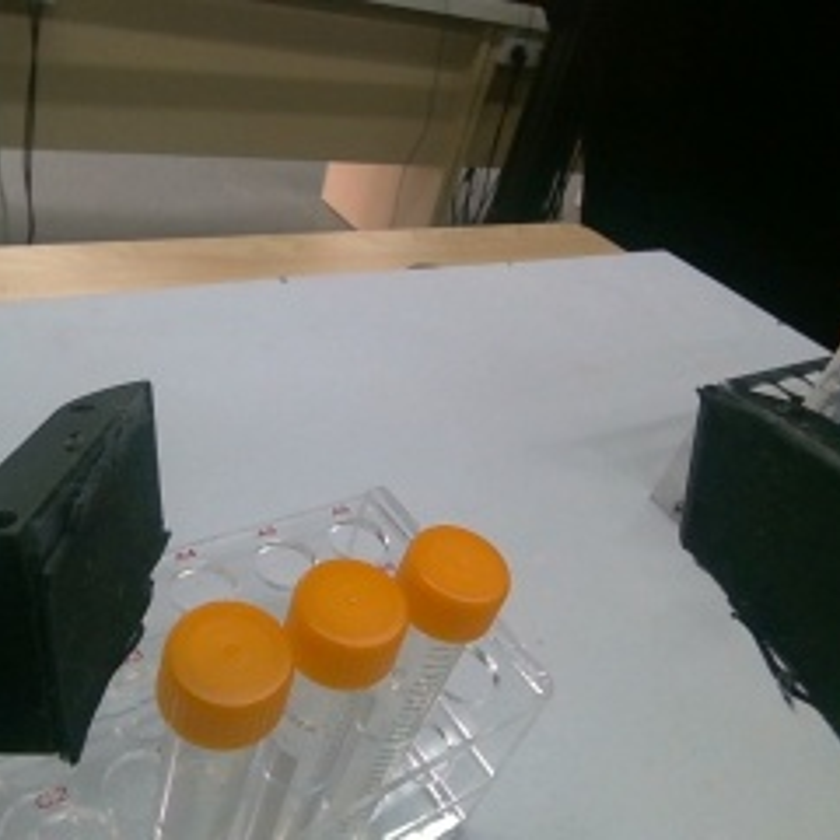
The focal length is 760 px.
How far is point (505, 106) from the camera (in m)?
1.84
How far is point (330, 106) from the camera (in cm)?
168.7
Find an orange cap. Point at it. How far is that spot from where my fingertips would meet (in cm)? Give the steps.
Where the fingertips would meet: at (413, 433), depth ≈ 11.2 cm
Orange cap: at (225, 673), depth ≈ 11.5 cm
Forward = object depth - fingertip depth = 11.5 - 11.2 = 0.3 cm
Right of the fingertips ≈ -2.8 cm
Down from the fingertips ≈ 3.6 cm
Distance = √(forward² + right² + down²) = √(0.3² + (-2.8)² + 3.6²) = 4.6 cm
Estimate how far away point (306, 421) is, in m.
0.38
